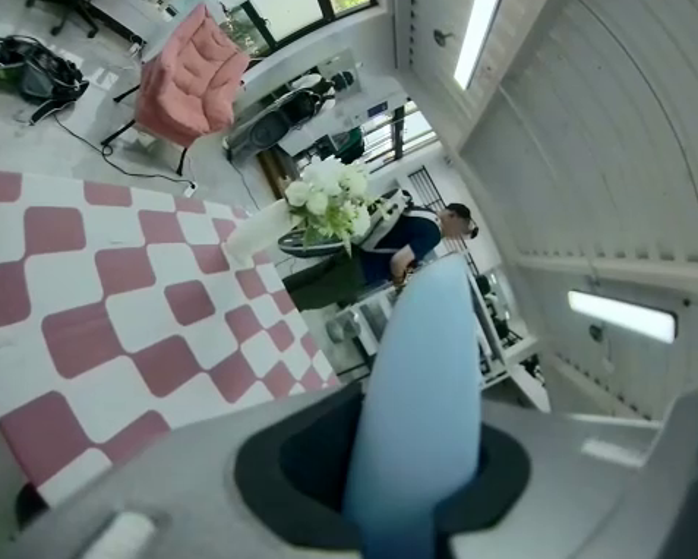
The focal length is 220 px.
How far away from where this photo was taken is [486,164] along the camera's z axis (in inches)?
101.65

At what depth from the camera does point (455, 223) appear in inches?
53.07

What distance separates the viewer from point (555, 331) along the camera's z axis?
263.2 cm

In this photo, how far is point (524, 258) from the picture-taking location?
2669 millimetres

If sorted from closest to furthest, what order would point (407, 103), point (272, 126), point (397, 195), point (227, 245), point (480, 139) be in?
point (227, 245) → point (397, 195) → point (272, 126) → point (480, 139) → point (407, 103)

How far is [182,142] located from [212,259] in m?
1.405

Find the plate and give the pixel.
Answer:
(411, 389)

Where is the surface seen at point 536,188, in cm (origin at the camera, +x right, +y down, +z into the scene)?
(212.2, -105.9, 191.5)

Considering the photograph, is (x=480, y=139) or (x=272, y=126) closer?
(x=272, y=126)

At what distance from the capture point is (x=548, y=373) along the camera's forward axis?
2991mm

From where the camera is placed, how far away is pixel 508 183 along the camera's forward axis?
236.4 cm

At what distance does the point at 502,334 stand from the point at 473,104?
10.777 ft

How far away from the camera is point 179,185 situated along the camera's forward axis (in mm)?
1321

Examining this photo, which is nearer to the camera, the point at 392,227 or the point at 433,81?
the point at 392,227

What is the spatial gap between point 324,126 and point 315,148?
38.56 inches

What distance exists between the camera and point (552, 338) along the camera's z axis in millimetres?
2782

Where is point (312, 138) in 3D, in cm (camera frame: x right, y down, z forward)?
(-64.2, -234.2, 330.8)

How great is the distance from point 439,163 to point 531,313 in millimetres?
5785
